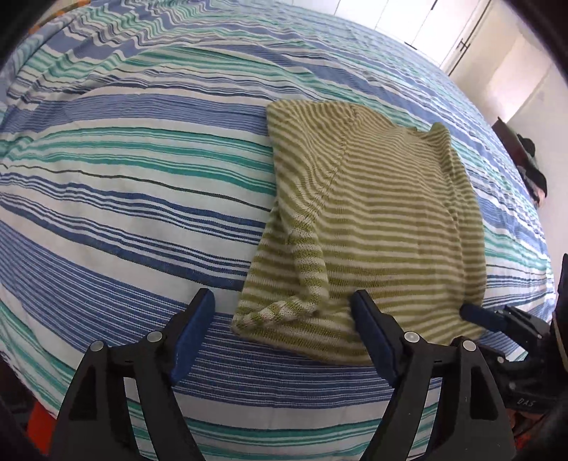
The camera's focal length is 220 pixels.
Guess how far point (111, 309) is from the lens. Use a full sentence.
Point (111, 309) has a depth from the camera of 3.6 inches.
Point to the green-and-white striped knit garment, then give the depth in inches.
(373, 212), 5.5 inches
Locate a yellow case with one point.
I can't spot any yellow case.
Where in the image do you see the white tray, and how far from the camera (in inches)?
This image doesn't seem to have a white tray in it.
